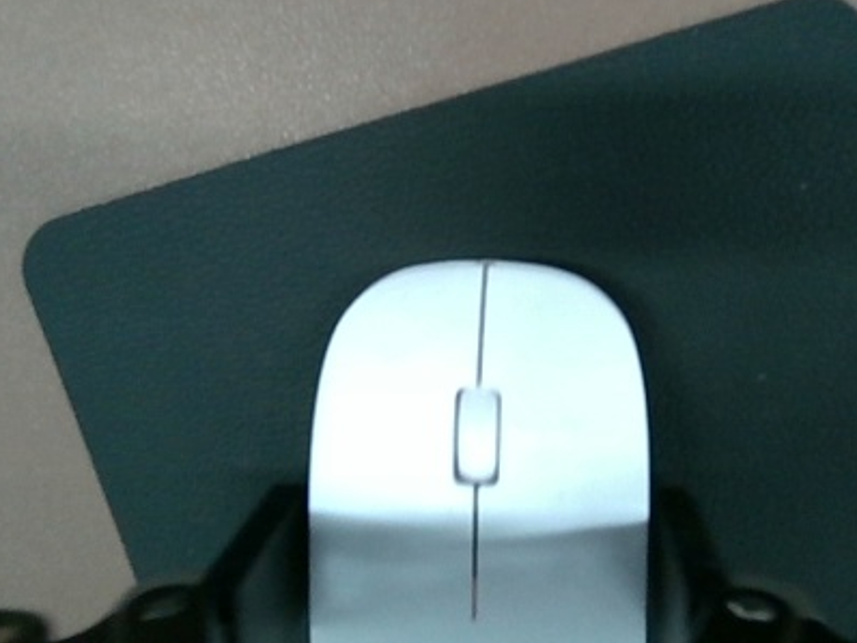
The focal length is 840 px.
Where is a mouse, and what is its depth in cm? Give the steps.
Pixel: (479, 429)
Edge pixels: (311, 502), (649, 502)
Span in the image = 649 - 311 = 338 px
Actual span ~ 5.5 cm
Distance = focal length * actual span / span in the image = 840 * 5.5 / 338 = 13.7 cm
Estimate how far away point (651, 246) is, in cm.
15.2
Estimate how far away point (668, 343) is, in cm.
15.4
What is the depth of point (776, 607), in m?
0.113
